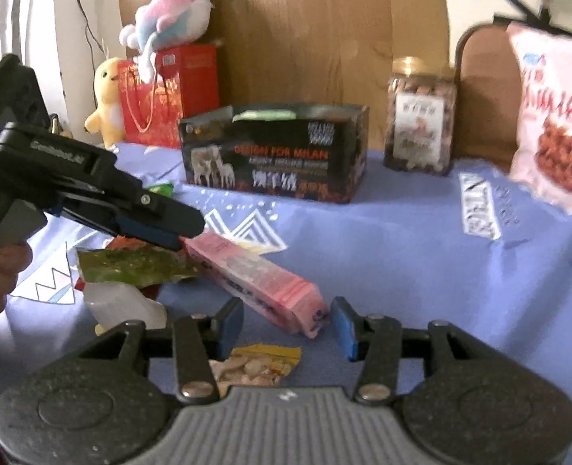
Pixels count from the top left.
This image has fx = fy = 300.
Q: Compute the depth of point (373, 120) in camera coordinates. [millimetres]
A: It's 455 mm away.
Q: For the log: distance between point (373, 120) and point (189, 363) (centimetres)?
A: They're about 47.6 cm apart.
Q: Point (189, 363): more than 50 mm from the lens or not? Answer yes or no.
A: Yes.
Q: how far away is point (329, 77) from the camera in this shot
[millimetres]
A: Estimated at 449 mm.
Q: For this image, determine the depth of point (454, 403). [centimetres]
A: Depth: 4.7 cm.
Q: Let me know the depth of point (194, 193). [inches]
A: It's about 13.1 in away.
